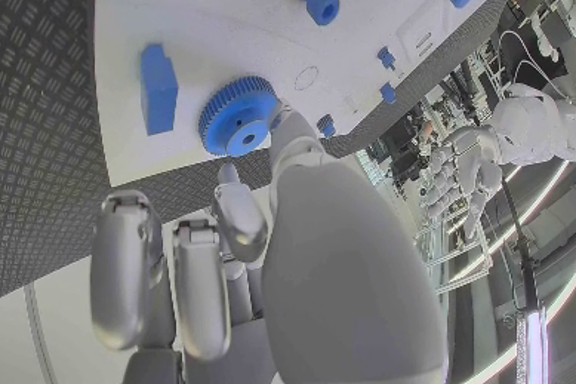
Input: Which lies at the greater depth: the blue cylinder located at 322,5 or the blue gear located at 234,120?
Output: the blue gear
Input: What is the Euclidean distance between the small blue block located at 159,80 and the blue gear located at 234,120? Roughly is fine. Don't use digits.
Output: sixty-three millimetres
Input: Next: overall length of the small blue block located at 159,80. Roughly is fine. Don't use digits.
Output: thirty millimetres
